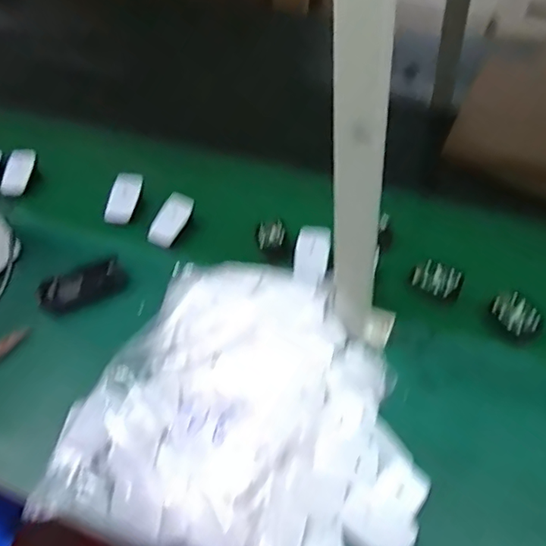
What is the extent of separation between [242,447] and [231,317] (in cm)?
14.9

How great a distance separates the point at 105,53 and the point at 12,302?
4.686ft

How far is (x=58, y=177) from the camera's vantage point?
0.887 meters

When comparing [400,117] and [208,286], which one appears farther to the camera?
[400,117]

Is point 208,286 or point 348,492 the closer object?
point 348,492

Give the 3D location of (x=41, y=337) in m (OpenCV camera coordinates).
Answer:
(-0.296, 0.082, 0.701)

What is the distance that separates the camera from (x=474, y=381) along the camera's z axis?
2.161 ft

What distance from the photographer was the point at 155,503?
1.689 ft

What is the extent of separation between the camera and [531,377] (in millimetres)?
609

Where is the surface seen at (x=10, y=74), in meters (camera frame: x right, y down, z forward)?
(-0.853, -0.651, 1.766)

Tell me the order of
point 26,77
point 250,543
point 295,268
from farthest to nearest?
1. point 26,77
2. point 295,268
3. point 250,543

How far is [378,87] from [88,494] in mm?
488

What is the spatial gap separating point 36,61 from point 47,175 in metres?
1.116

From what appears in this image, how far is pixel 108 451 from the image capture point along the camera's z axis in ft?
1.928

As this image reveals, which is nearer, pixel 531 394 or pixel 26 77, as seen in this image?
pixel 531 394

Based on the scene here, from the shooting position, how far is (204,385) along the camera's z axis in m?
0.588

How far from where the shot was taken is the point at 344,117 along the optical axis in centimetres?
43.6

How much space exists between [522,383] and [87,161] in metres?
0.731

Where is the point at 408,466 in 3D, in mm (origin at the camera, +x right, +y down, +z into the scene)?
(138, 196, 528)

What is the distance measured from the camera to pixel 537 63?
1108 millimetres

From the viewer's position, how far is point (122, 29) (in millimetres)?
1842

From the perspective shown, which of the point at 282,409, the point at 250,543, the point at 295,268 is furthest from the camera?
the point at 295,268

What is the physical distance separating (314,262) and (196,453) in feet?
0.985
